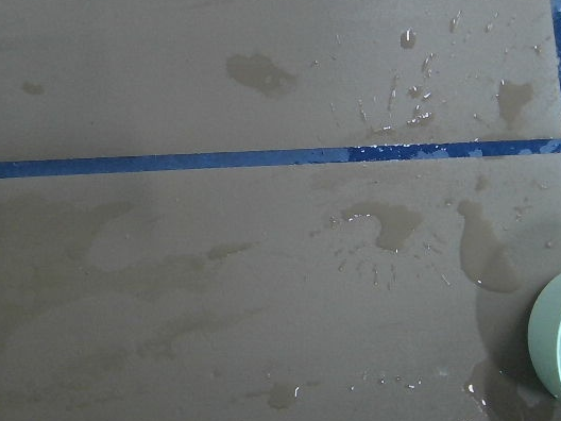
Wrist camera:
Estimate, in the real 3D scene, the distance from the point at (201, 55) to the point at (523, 88).
222 millimeters

please estimate depth for the point at (201, 55)
314 millimeters

What's the distance from my viewpoint to the point at (351, 111)?
328 millimeters

How long would a straight line from the point at (206, 337) to the point at (351, 111) be?
173 millimeters

